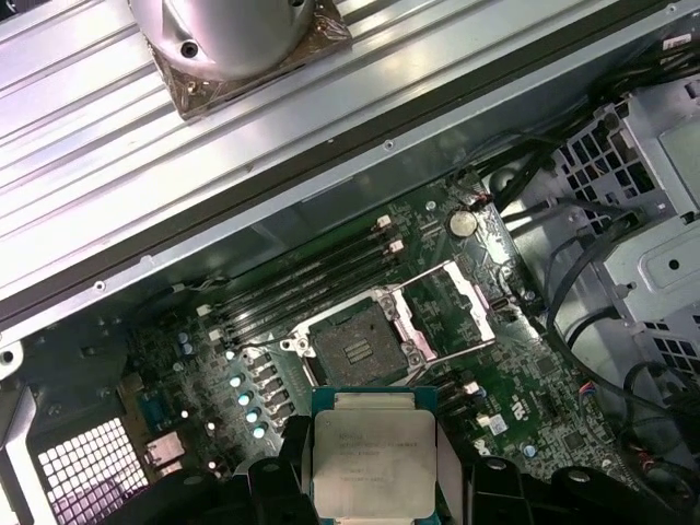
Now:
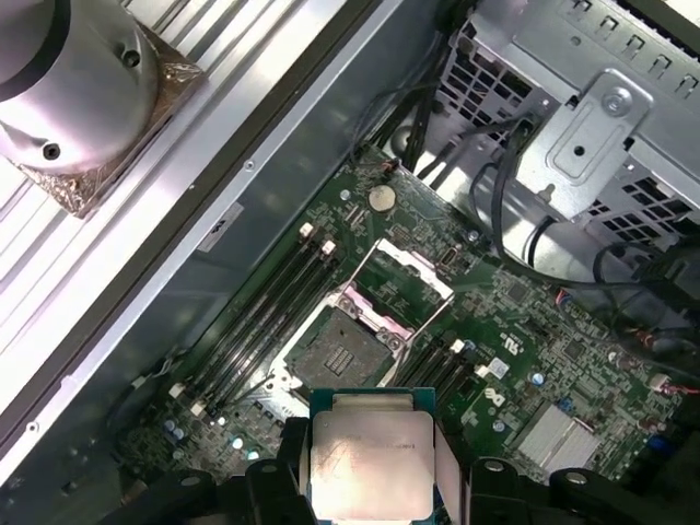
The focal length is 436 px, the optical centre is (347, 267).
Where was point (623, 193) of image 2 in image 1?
[692, 321]
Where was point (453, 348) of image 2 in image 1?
[467, 387]
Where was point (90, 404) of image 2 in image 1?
[137, 288]
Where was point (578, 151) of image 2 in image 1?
[673, 264]
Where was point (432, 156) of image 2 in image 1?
[522, 207]
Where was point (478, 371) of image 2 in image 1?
[480, 419]
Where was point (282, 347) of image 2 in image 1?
[313, 315]
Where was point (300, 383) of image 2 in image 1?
[314, 354]
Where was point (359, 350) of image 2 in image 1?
[380, 350]
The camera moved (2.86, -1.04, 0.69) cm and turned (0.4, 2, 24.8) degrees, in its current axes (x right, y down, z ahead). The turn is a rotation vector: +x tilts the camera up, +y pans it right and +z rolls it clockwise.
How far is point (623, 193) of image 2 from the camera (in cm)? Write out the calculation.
Match in image 1: (692, 321)
Lens distortion: small
Corrected for the turn = (692, 321) rotated by (-0.4, -2, -24.8) degrees = (660, 180)
Parallax in x = 660 - 623 = 37 px
Pixels from centre = 660 - 347 = 313 px
Depth = (focal length * move right - pixels from centre * move ahead) / parallax = (436 * 2.86 - 313 * 0.69) / 37 = (1246.96 - 215.97) / 37 = 1030.99 / 37 = 27.9 cm
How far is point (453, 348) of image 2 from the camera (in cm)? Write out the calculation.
Match in image 1: (467, 387)
Lens distortion: small
Corrected for the turn = (467, 387) rotated by (-0.4, -2, -24.8) degrees = (491, 331)
Parallax in x = 491 - 453 = 38 px
Pixels from centre = 491 - 347 = 144 px
Depth = (focal length * move right - pixels from centre * move ahead) / parallax = (436 * 2.86 - 144 * 0.69) / 38 = (1246.96 - 99.36) / 38 = 1147.6 / 38 = 30.2 cm
